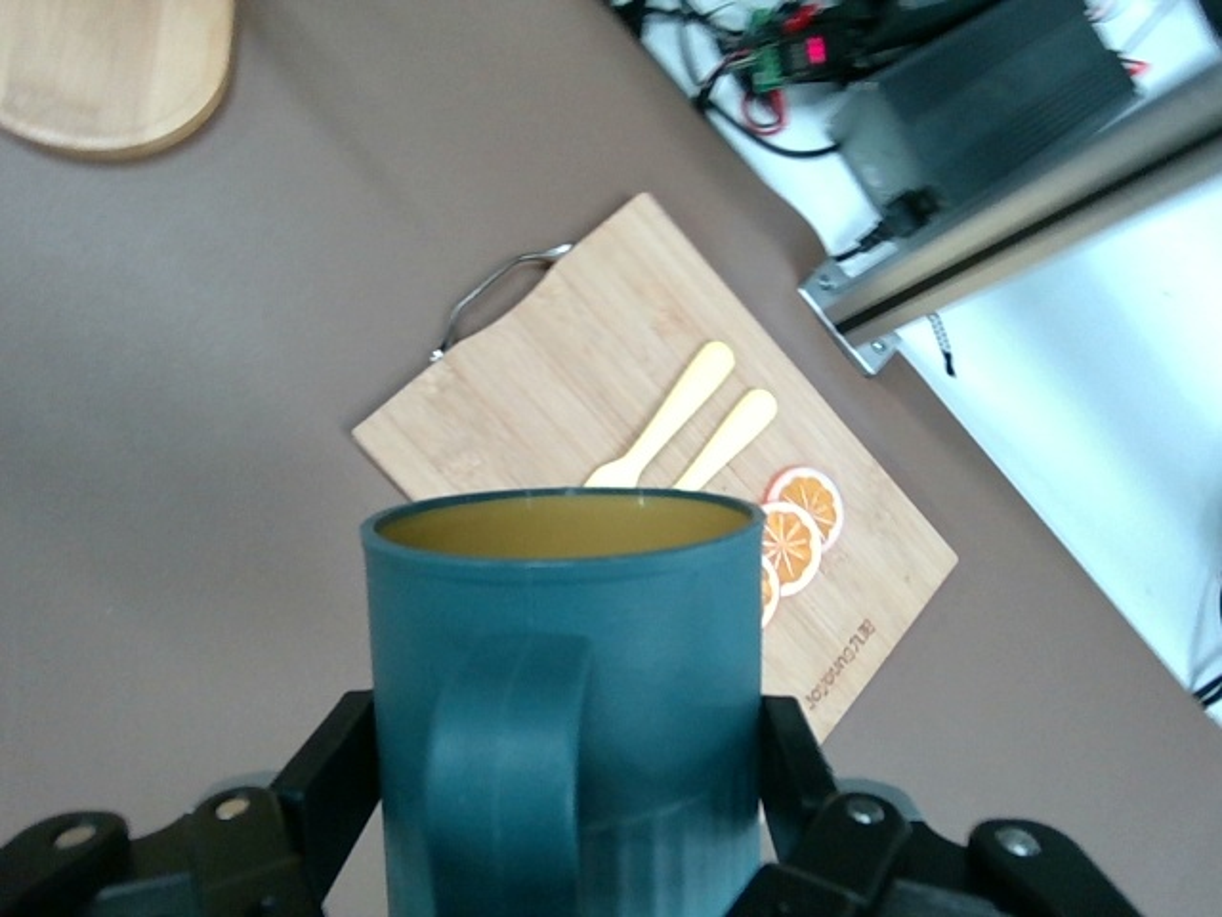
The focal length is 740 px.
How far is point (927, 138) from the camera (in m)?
0.513
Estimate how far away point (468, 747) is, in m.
0.095
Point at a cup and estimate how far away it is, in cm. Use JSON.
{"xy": [566, 635], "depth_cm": 10.8}
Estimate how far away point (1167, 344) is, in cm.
64.3
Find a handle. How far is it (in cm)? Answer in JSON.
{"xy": [506, 717], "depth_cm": 9.7}
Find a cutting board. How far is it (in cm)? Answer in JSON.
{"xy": [545, 396], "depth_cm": 43.2}
